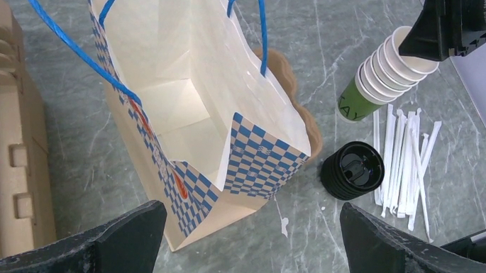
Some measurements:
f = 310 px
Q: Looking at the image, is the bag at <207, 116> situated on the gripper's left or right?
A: left
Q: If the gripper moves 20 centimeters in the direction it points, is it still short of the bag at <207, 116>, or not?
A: Yep.
